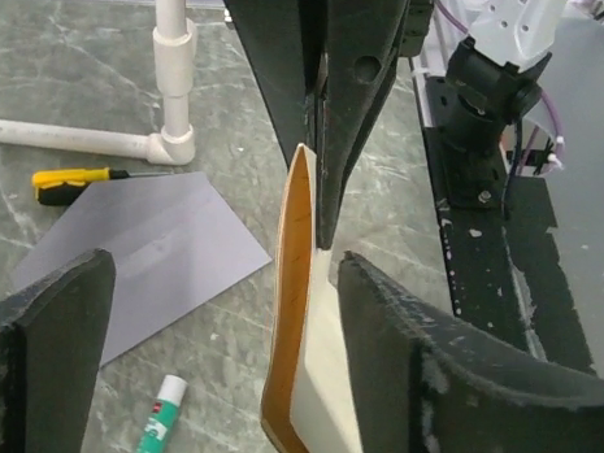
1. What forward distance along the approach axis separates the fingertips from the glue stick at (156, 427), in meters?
Approximately 0.055 m
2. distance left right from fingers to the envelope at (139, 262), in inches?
4.0 in to the left
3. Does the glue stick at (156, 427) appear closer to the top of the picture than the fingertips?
No
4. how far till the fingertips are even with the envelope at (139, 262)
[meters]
Approximately 0.213 m
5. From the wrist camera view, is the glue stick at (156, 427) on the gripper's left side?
Yes
